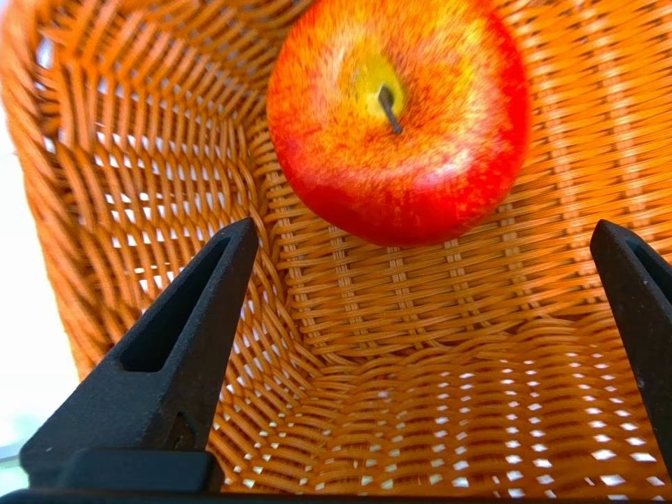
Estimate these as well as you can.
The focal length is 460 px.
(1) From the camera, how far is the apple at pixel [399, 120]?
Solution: Approx. 12.9 centimetres
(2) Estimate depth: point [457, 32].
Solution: Approx. 12.1 centimetres
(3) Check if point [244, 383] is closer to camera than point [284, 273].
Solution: Yes
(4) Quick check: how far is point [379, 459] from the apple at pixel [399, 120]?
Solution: Approx. 10.2 centimetres
